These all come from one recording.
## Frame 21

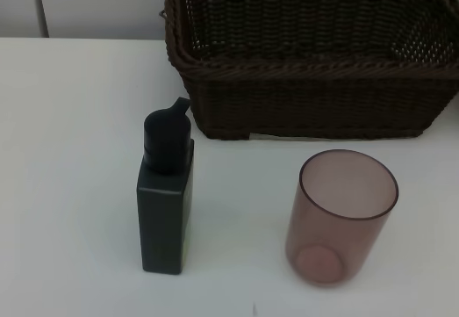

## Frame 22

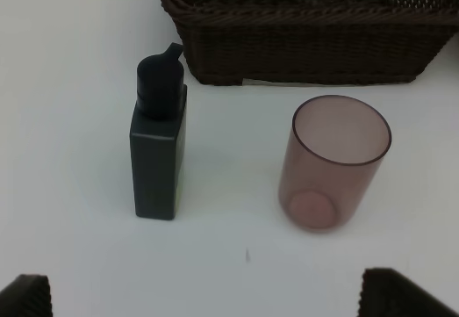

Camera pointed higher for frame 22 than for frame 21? no
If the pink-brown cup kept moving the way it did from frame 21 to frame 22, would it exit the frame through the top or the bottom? the top
